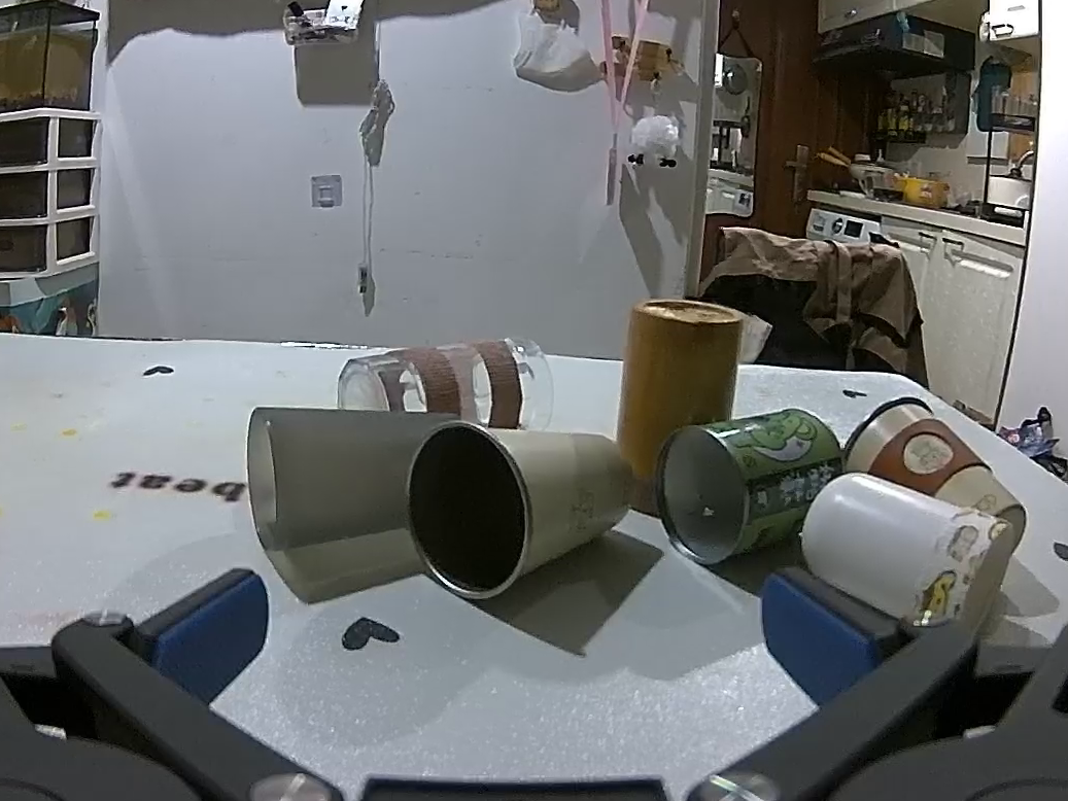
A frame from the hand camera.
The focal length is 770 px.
**Question:** Sweeping the gripper from the image's left edge toward its right edge, which object does it meet first, the brown tube or the white cup at [925, 560]?
**Answer:** The brown tube.

**Question:** As the camera sees it, on which side, left or right, is the green cup at [736, 486] free to be touched without a sideways swipe also catching the white cup at [925, 560]?
**Answer:** Left.

